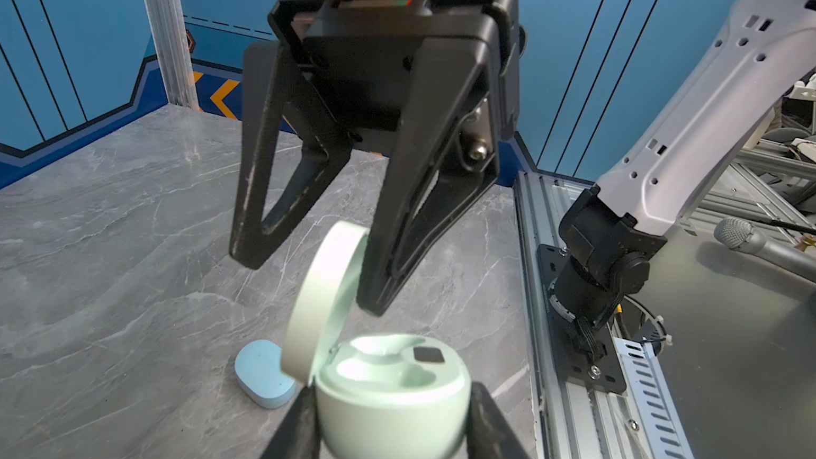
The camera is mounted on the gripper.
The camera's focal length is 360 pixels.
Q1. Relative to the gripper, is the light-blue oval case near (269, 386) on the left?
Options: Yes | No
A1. Yes

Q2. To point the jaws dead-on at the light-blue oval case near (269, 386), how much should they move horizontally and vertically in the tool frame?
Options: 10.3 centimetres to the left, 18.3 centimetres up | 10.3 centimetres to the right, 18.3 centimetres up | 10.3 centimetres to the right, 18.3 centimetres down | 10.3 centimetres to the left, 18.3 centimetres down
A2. 10.3 centimetres to the left, 18.3 centimetres down

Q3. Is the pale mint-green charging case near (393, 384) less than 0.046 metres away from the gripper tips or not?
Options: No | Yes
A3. Yes

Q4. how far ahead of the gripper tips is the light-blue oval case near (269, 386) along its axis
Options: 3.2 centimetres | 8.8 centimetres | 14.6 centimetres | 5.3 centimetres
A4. 14.6 centimetres

